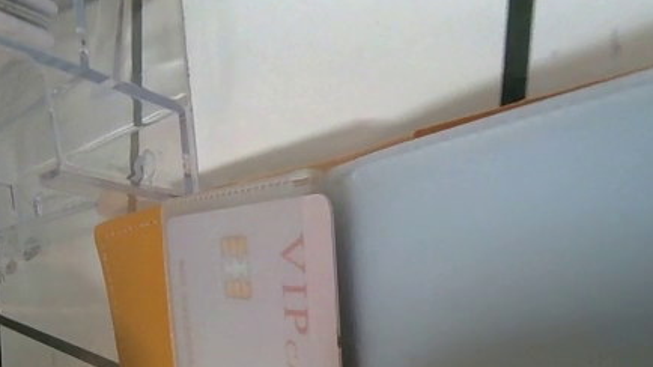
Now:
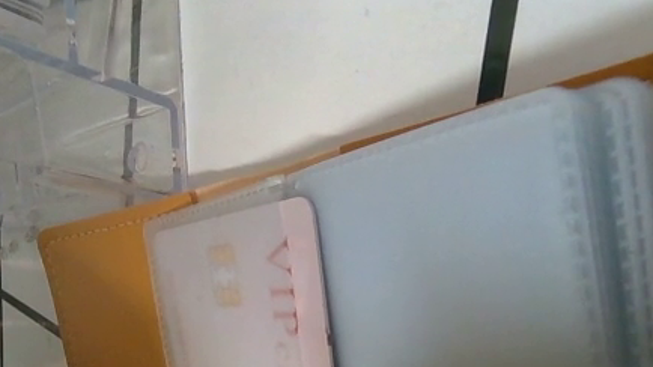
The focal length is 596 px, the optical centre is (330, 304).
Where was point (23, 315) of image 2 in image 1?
[24, 337]
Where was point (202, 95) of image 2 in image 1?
[212, 95]
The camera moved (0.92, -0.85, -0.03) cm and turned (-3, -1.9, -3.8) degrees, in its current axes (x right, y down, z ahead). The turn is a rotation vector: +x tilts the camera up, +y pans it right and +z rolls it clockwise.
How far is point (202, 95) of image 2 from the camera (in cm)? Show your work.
Match in image 1: (212, 95)
Lens distortion: small
Without the rotation = (212, 95) rotated by (3, 1.9, 3.8) degrees = (246, 54)
Parallax in x = 246 - 202 = 44 px
Pixels from centre = 246 - 330 = -84 px
Depth = (focal length · move right - pixels from centre · move ahead) / parallax = (596 · 0.92 - (-84) · (-0.03)) / 44 = (548.32 - 2.52) / 44 = 545.8 / 44 = 12.4 cm
